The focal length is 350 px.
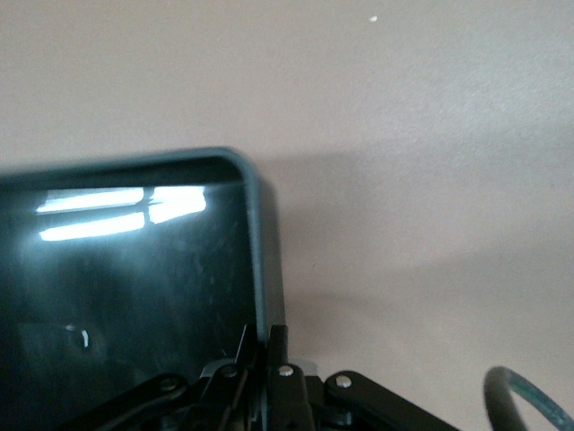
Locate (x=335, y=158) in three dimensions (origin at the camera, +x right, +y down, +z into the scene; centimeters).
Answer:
(3.0, -3.7, 22.2)

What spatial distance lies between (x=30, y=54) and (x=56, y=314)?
0.578 ft

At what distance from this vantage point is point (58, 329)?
0.220 meters

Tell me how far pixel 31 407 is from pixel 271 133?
237 mm

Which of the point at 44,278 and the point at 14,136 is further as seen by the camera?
the point at 14,136

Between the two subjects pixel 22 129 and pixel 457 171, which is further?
pixel 22 129

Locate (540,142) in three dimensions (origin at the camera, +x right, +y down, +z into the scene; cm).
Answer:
(15.2, -4.5, 20.7)

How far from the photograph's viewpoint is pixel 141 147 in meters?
0.233

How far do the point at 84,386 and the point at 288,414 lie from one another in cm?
19.7

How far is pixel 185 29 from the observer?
0.735 feet

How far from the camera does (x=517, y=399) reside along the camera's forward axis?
0.730 ft

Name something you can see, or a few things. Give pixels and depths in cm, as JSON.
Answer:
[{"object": "box", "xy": [134, 296], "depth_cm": 21.5}]

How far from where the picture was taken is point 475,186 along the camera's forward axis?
0.215 meters

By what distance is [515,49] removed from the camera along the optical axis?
0.203 metres

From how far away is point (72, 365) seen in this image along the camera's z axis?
0.222 m

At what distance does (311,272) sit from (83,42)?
0.710 feet

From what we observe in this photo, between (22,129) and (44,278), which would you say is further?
(22,129)

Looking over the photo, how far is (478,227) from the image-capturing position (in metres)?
0.217
